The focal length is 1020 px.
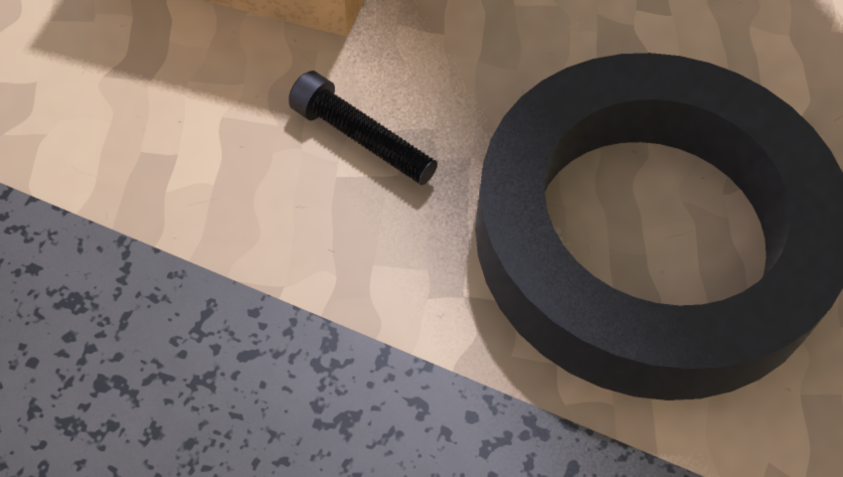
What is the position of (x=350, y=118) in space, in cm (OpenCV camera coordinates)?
(-2.4, -4.1, 34.4)

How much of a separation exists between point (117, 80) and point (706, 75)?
206mm

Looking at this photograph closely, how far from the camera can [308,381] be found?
30.7cm

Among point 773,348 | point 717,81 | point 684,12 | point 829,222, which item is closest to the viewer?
point 773,348

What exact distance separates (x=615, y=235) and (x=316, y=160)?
104 millimetres

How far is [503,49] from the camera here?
1.234ft

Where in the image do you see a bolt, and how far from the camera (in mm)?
(358, 126), 342 mm

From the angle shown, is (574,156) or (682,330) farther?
(574,156)

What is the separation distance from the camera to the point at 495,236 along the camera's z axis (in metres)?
0.307

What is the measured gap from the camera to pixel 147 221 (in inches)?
13.20

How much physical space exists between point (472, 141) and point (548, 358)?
0.278 ft

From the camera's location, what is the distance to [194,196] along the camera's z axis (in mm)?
341

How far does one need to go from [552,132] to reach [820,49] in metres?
0.124

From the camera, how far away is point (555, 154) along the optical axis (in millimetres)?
330

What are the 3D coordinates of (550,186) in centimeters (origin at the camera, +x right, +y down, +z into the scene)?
(4.4, -1.8, 34.6)

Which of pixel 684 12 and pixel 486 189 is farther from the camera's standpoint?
pixel 684 12

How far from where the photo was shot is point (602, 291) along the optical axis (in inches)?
11.74

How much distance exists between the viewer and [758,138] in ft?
1.076
